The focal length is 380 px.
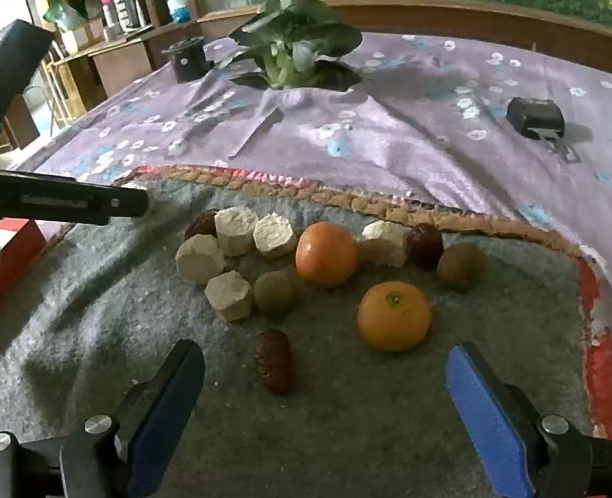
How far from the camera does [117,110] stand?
0.513 meters

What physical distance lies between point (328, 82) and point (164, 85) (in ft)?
1.018

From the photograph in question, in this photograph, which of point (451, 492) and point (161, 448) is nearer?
point (161, 448)

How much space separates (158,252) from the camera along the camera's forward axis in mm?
247

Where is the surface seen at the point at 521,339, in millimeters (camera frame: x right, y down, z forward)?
(104, 44, 159)

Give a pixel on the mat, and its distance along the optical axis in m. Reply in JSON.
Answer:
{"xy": [315, 487], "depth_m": 0.131}

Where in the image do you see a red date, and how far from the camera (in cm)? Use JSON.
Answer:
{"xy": [276, 361], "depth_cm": 16.5}

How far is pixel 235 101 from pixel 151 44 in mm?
1264

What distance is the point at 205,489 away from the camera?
135 mm

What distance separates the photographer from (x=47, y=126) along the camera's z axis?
3.109m

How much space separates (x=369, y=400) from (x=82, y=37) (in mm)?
2207

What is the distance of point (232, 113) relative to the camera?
1.335 ft

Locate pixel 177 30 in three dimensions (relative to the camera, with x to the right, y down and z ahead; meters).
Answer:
(-0.545, -0.913, 1.336)

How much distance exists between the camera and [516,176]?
25.7 cm

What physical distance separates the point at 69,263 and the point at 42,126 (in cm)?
401.9

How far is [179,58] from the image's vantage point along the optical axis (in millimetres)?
524

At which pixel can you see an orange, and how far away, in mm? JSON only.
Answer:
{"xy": [395, 316], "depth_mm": 158}

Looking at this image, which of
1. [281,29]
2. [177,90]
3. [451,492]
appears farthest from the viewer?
[177,90]

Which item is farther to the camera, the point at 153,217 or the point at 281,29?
the point at 281,29

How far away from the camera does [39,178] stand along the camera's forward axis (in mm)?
147
